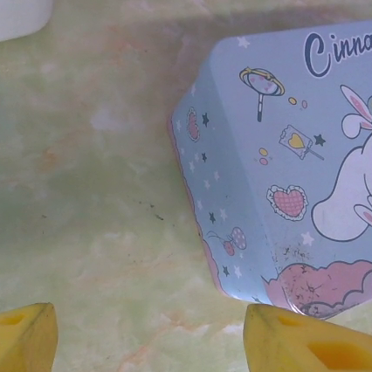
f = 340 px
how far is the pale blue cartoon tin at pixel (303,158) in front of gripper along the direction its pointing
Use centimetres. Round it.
7 centimetres more.
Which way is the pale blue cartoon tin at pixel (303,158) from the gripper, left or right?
Right for the pale blue cartoon tin at pixel (303,158).
